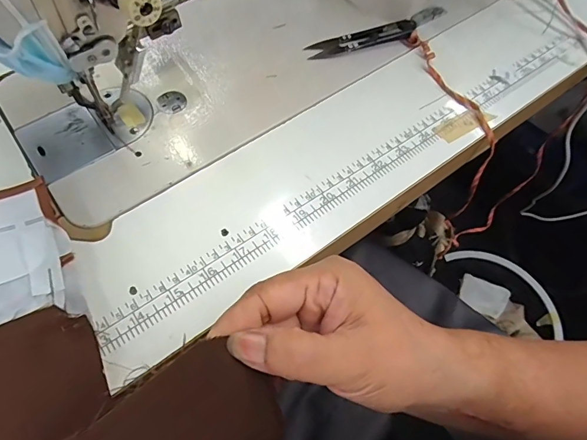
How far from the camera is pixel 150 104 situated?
1.150 feet

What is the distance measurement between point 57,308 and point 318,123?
0.228 meters

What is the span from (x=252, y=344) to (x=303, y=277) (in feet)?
0.132

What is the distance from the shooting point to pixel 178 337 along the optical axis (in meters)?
0.264

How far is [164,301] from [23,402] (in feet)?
0.291

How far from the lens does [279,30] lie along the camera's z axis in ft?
1.325

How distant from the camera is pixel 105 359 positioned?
0.818ft

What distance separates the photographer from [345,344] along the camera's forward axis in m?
0.194

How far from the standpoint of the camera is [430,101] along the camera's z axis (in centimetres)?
35.3

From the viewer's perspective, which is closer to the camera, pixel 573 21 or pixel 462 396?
pixel 462 396

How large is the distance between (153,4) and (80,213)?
156mm

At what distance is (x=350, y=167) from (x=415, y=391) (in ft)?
0.568

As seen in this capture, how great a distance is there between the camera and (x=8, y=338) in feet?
0.803

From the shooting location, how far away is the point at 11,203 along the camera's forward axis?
0.952 ft

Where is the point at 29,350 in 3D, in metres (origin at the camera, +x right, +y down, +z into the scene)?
(-0.150, 0.074, 0.242)

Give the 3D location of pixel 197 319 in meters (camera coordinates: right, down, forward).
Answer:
(-0.061, 0.063, 0.269)

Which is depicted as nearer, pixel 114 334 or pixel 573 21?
pixel 114 334

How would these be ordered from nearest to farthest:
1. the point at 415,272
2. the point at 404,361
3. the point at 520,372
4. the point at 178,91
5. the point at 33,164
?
the point at 404,361
the point at 520,372
the point at 33,164
the point at 178,91
the point at 415,272

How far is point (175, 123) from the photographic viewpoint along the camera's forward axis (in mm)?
343

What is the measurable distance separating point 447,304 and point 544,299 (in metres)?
0.441

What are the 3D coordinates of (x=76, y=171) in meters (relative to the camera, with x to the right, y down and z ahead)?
(-0.163, -0.037, 0.320)

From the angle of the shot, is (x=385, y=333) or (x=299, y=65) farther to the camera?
(x=299, y=65)

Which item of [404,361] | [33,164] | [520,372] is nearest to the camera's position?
[404,361]
